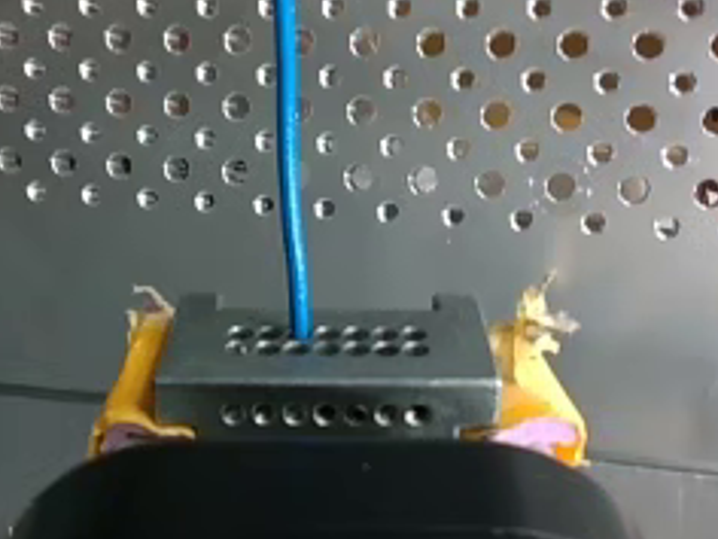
I need the actual distance from the connector located at [320, 360] to the surface at [479, 360], not the on-screen one. Report lengths in centimetres.
=> 2.0 centimeters
Distance of the connector located at [320, 360] from the lens (centimetres)?
=> 11.2 centimeters
Which is nearer to us in this shot, the surface at [50, 7] or the surface at [479, 360]?
=> The surface at [479, 360]
I need the actual distance from the surface at [625, 162] to the surface at [104, 16], not the on-screen one. Report lengths in centimetres.
=> 16.8 centimeters
What distance is the surface at [324, 114] from the camera at (centimetres)?
=> 28.4 centimeters
